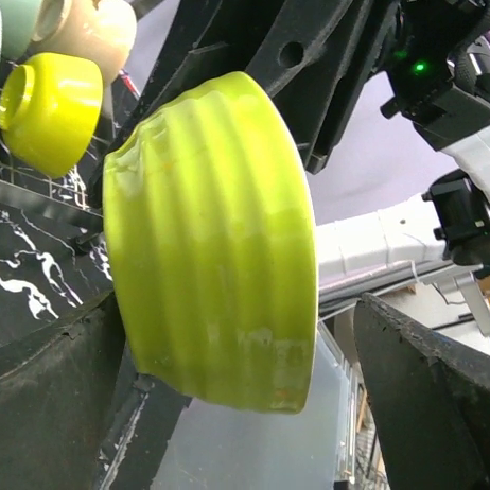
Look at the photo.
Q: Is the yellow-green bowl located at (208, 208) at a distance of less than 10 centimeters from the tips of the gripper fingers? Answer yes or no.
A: Yes.
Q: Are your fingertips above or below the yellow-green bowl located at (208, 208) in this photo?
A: Below.
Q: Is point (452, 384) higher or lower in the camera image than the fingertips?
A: Lower.
